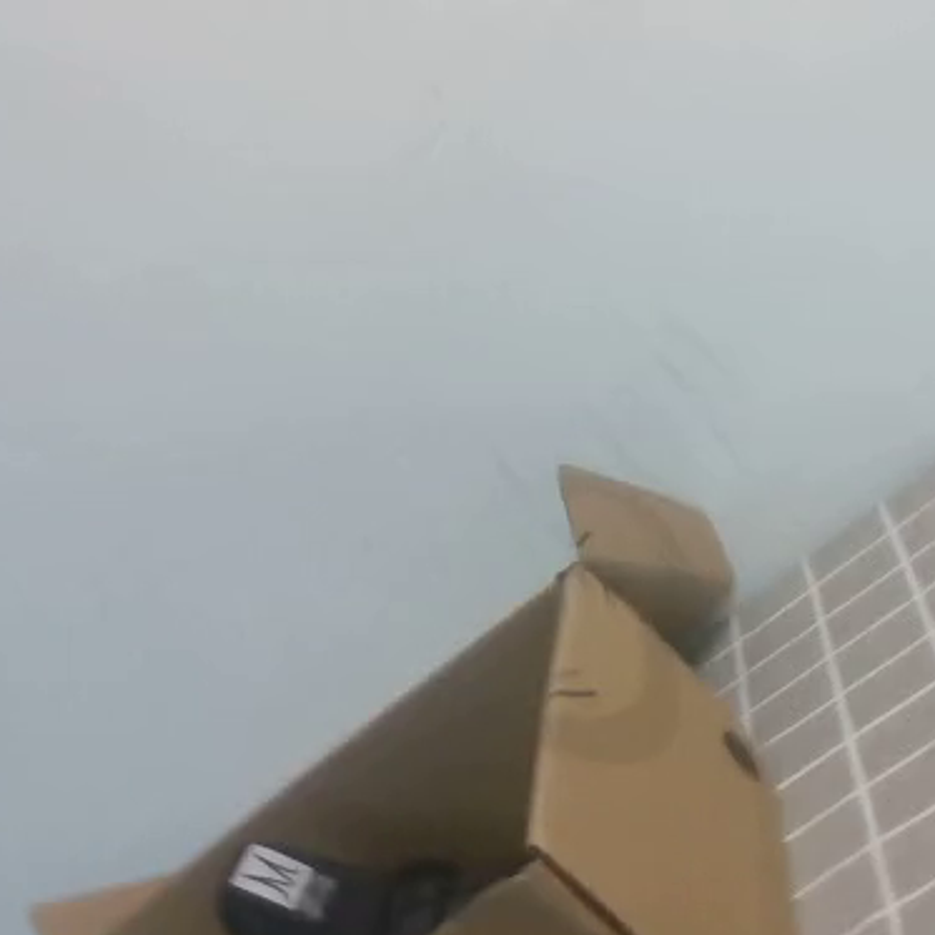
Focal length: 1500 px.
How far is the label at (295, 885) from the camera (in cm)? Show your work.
True span ≈ 3.9 cm
Edge pixels: (240, 862), (327, 899)
Apparent span = √((327 - 240)² + (899 - 862)²) = 95 px
Distance = focal length · true span / apparent span = 1500 · 3.9 / 95 = 61.6 cm
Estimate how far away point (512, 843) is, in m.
0.655
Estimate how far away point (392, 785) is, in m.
0.649
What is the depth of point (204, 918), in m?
0.677
